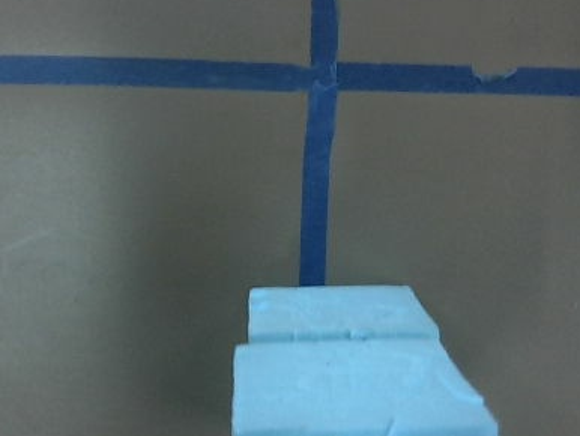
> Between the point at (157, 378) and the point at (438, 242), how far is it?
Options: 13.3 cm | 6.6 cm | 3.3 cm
13.3 cm
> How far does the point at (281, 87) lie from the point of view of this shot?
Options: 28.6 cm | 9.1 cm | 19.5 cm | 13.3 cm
28.6 cm
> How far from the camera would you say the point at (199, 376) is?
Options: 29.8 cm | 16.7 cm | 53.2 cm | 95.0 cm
29.8 cm
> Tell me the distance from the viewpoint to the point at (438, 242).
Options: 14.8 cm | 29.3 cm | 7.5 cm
29.3 cm
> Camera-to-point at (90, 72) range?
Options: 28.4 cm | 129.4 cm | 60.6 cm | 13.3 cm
28.4 cm
